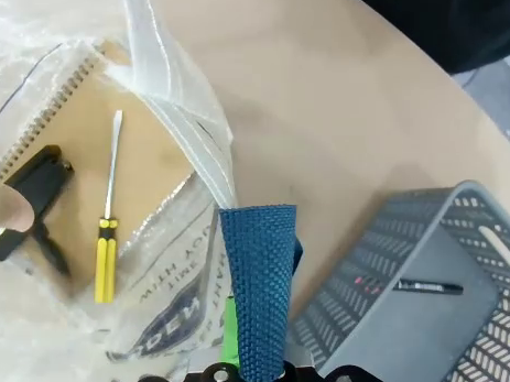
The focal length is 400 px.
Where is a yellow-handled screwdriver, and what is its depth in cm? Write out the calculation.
Position in the image: (107, 246)
Edge pixels: (104, 302), (113, 115)
Span in the image = sqrt((113 - 104)**2 + (302 - 115)**2) = 187 px
True span ~ 17.6 cm
Depth = focal length * true span / span in the image = 400 * 17.6 / 187 = 37.6 cm
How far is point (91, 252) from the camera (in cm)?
37.5
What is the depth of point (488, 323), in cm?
38.0
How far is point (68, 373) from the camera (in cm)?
39.4
